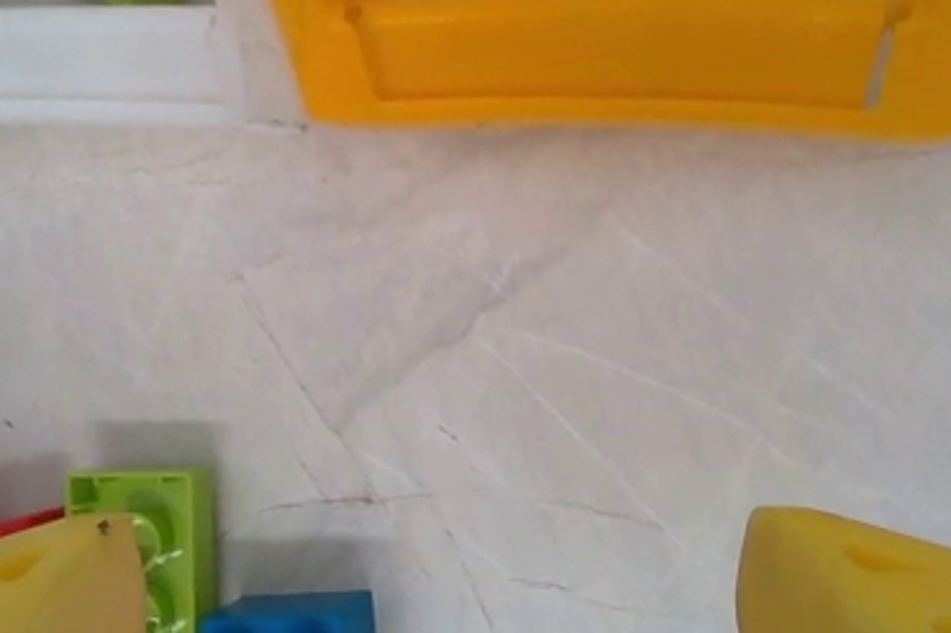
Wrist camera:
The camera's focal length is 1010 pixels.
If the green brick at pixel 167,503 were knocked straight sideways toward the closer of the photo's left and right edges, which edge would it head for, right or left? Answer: left
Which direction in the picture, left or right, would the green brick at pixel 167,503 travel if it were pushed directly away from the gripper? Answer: left
